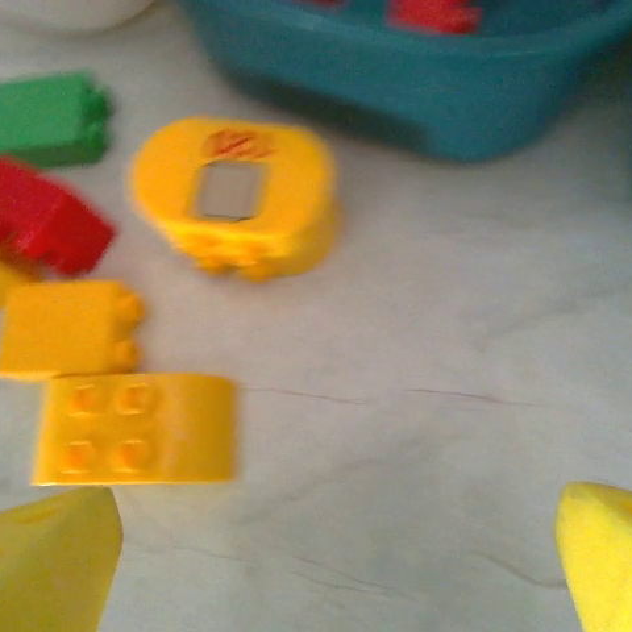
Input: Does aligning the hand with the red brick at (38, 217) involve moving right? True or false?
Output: False.
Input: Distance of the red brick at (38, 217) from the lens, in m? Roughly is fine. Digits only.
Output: 0.16
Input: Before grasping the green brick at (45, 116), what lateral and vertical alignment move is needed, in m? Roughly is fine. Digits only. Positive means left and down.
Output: (0.11, -0.06)
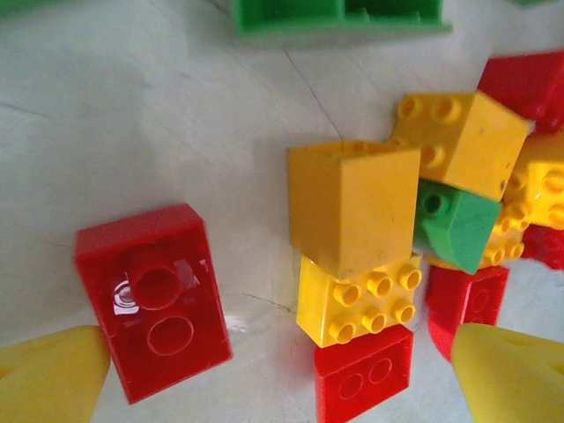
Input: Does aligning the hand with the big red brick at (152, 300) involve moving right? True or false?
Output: False.
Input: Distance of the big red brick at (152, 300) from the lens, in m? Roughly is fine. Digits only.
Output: 0.09
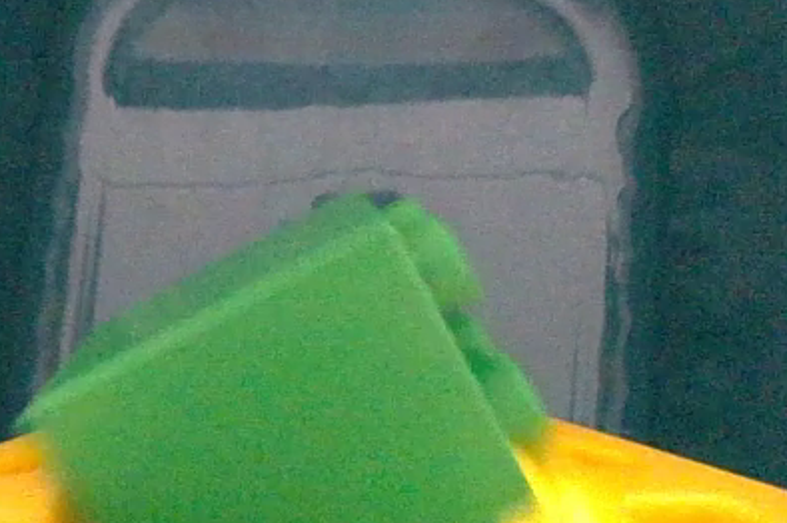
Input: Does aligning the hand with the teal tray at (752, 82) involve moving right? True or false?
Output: True.
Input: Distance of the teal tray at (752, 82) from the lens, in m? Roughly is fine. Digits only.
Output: 0.15
